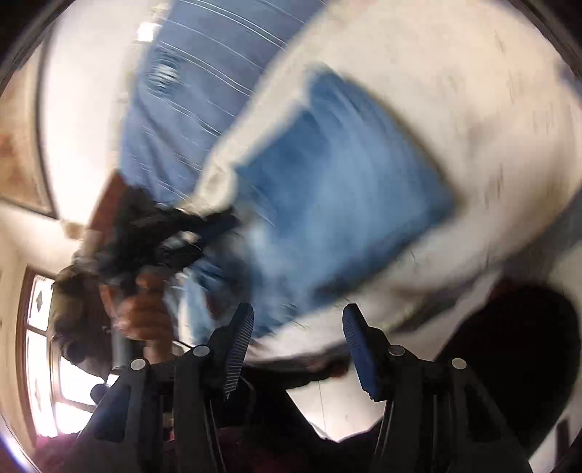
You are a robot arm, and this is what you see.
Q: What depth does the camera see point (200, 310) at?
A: 13.5 inches
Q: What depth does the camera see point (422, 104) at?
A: 4.8 inches
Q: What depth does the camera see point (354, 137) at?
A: 6.2 inches
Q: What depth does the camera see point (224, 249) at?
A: 12.1 inches
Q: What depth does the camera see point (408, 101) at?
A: 5.2 inches
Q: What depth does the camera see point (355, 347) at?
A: 3.6 inches
